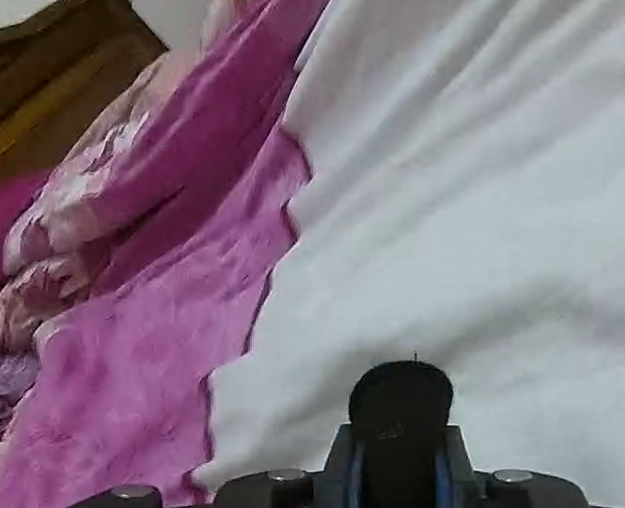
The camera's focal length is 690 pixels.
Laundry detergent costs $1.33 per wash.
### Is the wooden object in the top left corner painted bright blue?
No, the wooden object in the top left corner is brown.

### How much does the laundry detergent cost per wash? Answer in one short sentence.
The laundry detergent costs $1.33 per wash.

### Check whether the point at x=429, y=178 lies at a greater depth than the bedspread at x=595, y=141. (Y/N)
Y.

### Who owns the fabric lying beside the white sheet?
Can't tell from the photo.

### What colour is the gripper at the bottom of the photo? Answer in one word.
Black

